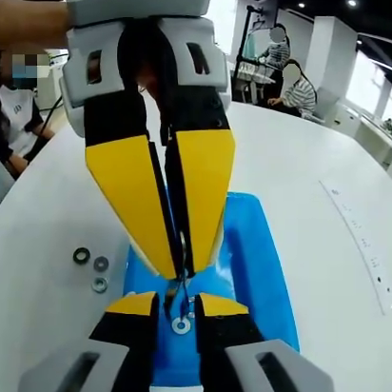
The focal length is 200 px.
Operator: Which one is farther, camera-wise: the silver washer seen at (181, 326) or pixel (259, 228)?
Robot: pixel (259, 228)
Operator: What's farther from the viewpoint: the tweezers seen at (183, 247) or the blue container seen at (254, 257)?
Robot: blue container
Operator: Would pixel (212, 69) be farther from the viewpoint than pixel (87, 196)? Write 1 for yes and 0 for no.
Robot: 0
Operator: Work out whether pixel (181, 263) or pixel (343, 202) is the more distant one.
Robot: pixel (343, 202)
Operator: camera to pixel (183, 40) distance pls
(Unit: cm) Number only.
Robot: 7.9
